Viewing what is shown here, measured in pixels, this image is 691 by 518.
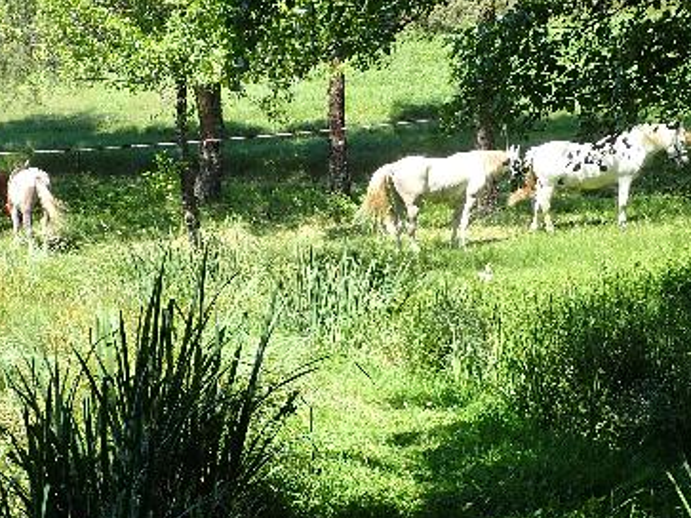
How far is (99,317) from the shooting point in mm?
10965

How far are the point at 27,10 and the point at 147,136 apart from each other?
798cm

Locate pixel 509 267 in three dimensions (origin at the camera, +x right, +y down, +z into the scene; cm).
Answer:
(194, 10, 1563)

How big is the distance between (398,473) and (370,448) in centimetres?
61

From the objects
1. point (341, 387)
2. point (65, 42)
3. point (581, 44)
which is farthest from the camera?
point (65, 42)

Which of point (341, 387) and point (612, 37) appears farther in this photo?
point (341, 387)

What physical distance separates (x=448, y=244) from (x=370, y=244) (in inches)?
52.1

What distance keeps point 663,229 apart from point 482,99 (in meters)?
9.41

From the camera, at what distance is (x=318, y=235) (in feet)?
65.7

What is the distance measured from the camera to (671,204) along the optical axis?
67.5ft

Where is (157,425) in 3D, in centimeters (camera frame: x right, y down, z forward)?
(-92, 81, 653)

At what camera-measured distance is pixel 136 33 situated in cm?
1982

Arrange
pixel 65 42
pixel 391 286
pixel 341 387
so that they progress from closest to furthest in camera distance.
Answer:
pixel 341 387, pixel 391 286, pixel 65 42

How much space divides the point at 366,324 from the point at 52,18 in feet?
35.3

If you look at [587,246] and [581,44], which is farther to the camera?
[587,246]

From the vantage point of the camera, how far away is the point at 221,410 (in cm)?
718

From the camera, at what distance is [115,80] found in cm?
2131

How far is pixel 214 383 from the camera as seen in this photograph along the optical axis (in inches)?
282

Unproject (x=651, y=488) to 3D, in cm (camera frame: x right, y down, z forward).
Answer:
(166, 124, 719)

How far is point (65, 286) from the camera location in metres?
15.9

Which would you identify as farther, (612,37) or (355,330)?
(355,330)

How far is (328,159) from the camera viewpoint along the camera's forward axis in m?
28.7

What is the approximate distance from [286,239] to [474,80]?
11.3m
